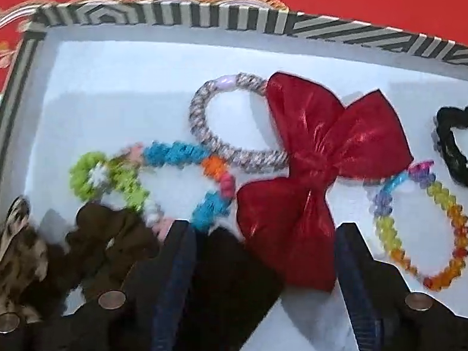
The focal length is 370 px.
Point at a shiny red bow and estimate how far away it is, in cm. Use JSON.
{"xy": [285, 219], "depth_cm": 16.0}
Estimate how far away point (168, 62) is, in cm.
20.2
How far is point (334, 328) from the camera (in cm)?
16.7
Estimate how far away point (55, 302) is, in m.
0.140
